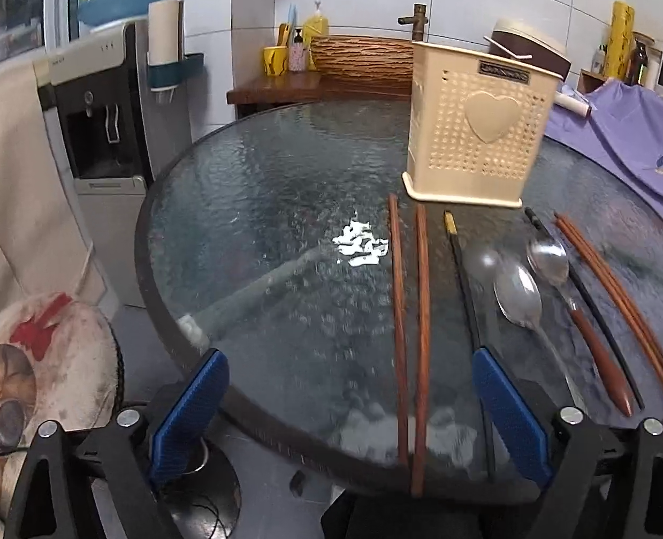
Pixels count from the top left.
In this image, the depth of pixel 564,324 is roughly 7.6 in.
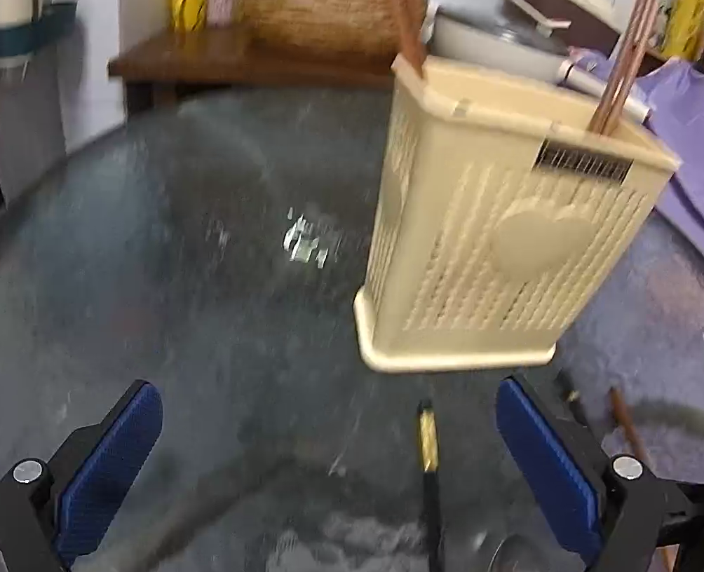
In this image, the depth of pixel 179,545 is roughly 6.1 in.
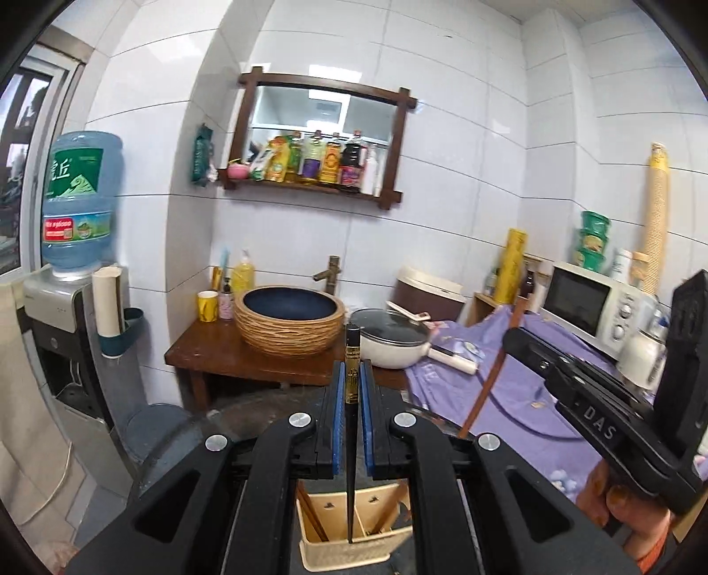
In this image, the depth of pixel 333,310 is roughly 39.1 in.
